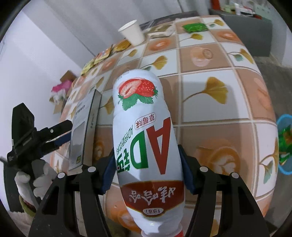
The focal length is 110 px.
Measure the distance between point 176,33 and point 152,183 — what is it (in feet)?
1.20

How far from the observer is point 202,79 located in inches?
5.80

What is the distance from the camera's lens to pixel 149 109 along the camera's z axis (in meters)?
0.09

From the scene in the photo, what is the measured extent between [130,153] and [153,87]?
68mm

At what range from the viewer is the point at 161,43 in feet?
0.84

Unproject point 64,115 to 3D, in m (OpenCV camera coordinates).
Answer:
(-0.331, -0.016, 0.355)

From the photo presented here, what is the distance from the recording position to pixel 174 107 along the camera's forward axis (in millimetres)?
149

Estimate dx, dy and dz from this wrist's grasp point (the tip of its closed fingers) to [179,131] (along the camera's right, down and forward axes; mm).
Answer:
(38, -23, 2)

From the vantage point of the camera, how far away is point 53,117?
1.08 metres

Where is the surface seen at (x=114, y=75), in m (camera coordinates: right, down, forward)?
(-0.089, -0.123, 0.279)

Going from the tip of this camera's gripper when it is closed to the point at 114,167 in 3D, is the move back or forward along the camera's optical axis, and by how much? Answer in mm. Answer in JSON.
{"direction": "back", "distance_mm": 40}

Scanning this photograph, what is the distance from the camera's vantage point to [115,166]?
92 millimetres

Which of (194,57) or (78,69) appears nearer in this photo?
(194,57)

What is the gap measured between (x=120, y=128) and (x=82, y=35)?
140.4cm

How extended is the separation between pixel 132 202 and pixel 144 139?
5.0cm

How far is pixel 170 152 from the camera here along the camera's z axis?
0.08m

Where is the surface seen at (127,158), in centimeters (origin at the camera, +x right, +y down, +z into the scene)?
(-1.5, 2.8, 7.8)

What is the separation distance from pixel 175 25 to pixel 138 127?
402mm

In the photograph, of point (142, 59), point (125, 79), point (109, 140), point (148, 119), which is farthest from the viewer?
point (142, 59)

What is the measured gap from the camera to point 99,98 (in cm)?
23.7

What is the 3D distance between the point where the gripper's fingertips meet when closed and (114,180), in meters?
0.07

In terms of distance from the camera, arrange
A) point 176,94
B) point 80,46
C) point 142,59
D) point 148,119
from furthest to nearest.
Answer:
point 80,46 > point 142,59 > point 176,94 > point 148,119

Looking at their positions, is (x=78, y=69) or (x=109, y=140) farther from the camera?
(x=78, y=69)

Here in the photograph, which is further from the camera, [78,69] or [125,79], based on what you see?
[78,69]

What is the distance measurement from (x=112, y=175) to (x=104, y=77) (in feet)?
0.99

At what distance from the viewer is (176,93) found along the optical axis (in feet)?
0.52

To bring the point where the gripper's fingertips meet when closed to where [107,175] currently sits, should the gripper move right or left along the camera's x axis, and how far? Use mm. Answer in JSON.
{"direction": "left", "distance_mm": 31}
